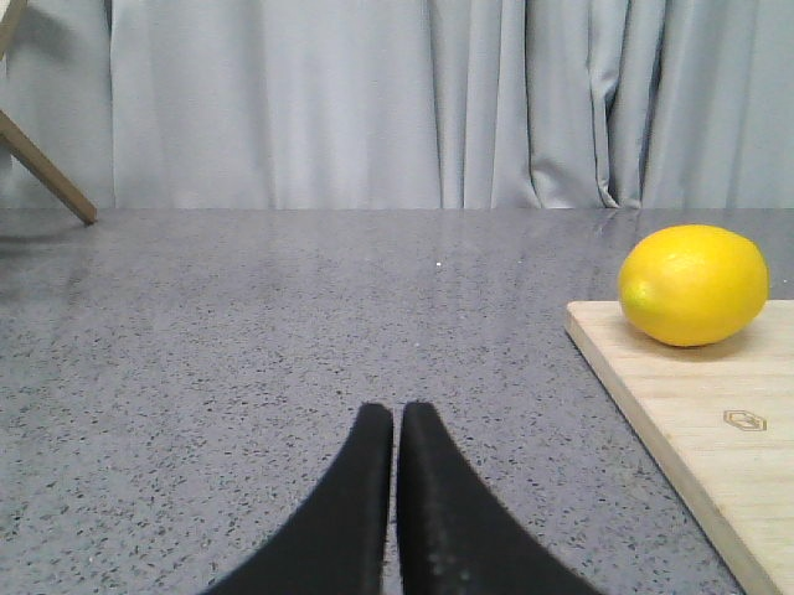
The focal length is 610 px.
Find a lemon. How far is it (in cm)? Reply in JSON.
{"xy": [694, 284], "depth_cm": 30.2}
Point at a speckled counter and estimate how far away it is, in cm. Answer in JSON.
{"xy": [248, 335], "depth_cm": 39.1}
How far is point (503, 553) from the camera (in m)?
0.069
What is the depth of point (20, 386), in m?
0.331
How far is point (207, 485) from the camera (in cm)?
25.5
